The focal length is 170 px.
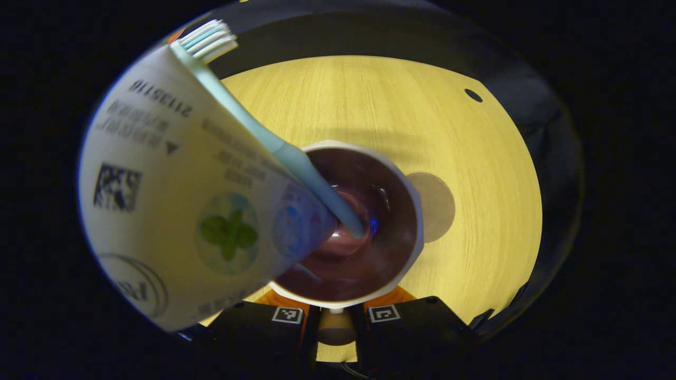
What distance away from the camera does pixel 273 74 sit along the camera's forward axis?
13.00 inches

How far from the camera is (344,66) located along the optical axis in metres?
0.343
